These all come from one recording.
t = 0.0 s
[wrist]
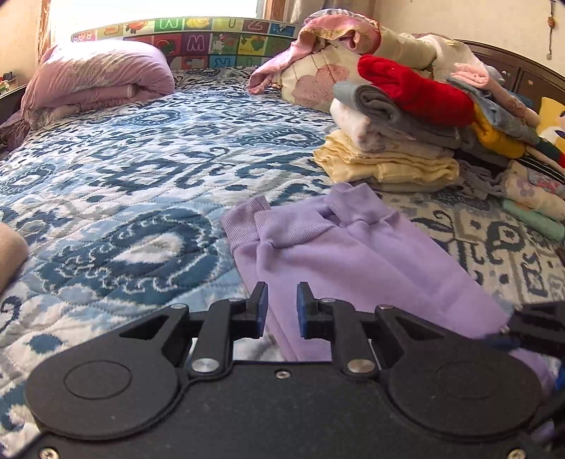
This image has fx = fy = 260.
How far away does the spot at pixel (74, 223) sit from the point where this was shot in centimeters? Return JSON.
{"result_cm": 26.7}
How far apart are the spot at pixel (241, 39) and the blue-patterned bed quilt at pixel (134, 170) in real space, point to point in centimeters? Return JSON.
{"result_cm": 135.7}
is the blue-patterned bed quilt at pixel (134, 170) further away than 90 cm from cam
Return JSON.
{"result": false}
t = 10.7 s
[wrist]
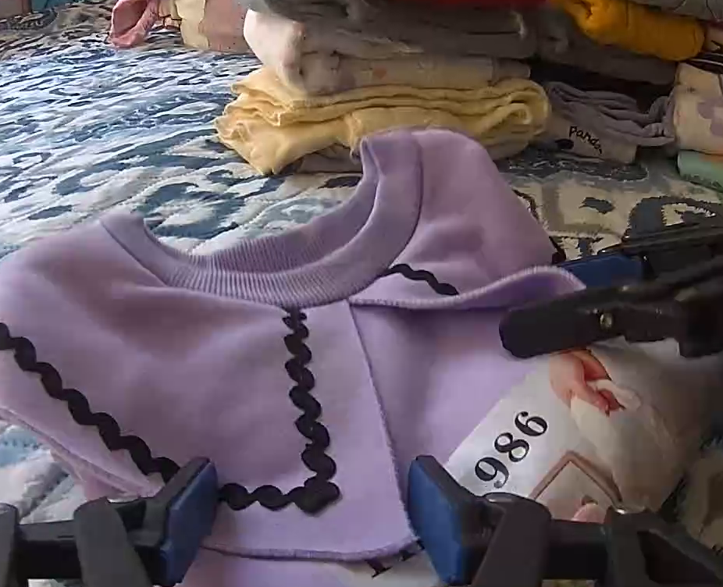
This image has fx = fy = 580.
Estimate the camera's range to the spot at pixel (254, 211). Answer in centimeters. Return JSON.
{"result_cm": 38.1}
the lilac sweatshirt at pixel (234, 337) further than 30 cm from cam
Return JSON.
{"result": false}
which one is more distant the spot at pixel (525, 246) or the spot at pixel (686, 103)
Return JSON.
{"result": "spot at pixel (686, 103)"}
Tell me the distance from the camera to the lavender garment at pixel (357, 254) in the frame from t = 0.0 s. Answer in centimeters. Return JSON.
{"result_cm": 23.3}
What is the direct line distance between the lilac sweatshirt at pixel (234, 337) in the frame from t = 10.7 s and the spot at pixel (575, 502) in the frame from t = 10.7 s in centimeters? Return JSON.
{"result_cm": 11.6}
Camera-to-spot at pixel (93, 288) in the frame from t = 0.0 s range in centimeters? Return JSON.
{"result_cm": 19.9}
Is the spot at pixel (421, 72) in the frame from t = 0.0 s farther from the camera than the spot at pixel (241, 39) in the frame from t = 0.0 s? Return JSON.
{"result": false}
